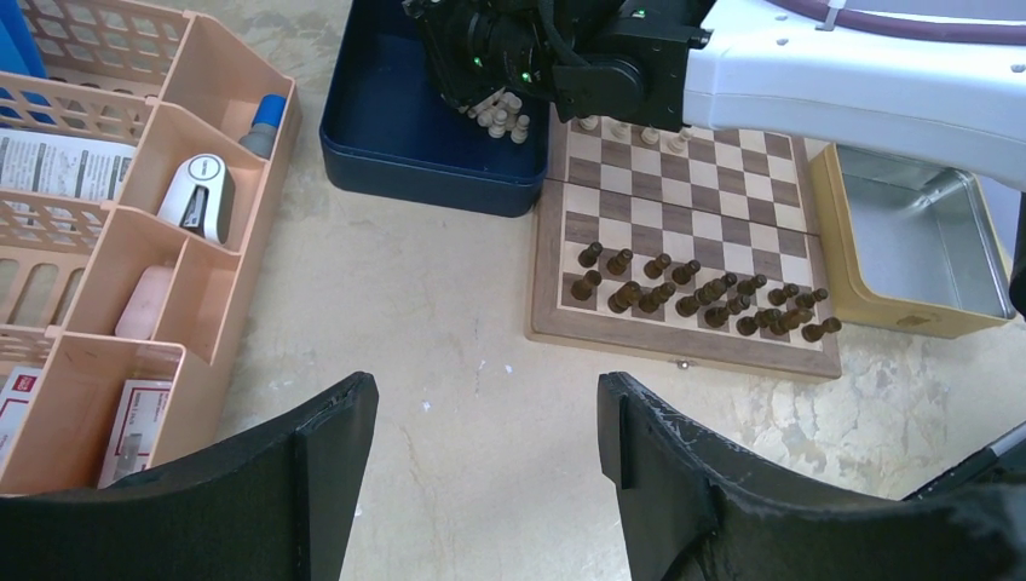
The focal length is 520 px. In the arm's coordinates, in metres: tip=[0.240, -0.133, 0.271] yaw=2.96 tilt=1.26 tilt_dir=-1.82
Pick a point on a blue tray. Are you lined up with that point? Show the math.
Blue tray: pixel (401, 134)
Going straight down, the gripper lands at: (432, 473)
Gap right in the picture ≈ -0.051 m
Gap up in the picture ≈ 0.291 m
Picture right, in the arm's axes = (cos(yaw), sin(yaw)) = (cos(2.96), sin(2.96)) = (-0.984, 0.181)
Picture up, in the arm's axes = (-sin(yaw), cos(yaw)) = (-0.181, -0.984)
Move = gap right · picture right + gap up · picture up = -0.051 · (-0.984, 0.181) + 0.291 · (-0.181, -0.984) = (-0.002, -0.296) m
Goal = tip + move = (0.240, -0.133) + (-0.002, -0.296) = (0.238, -0.429) m
Distance to move = √((-0.002)² + (-0.296)²) = 0.296 m
Lined up (within 0.02 m)? 0.296 ≥ 0.02, so no
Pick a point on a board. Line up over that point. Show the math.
Board: pixel (715, 200)
Going straight down, the gripper lands at: (432, 473)
Gap right in the picture ≈ 0.250 m
Gap up in the picture ≈ 0.254 m
Picture right, in the arm's axes = (cos(yaw), sin(yaw)) = (cos(2.96), sin(2.96)) = (-0.984, 0.181)
Picture up, in the arm's axes = (-sin(yaw), cos(yaw)) = (-0.181, -0.984)
Move = gap right · picture right + gap up · picture up = 0.250 · (-0.984, 0.181) + 0.254 · (-0.181, -0.984) = (-0.292, -0.205) m
Goal = tip + move = (0.240, -0.133) + (-0.292, -0.205) = (-0.052, -0.338) m
Distance to move = √((-0.292)² + (-0.205)²) = 0.357 m
Lined up before the move (within 0.02 m)? 0.357 ≥ 0.02, so no
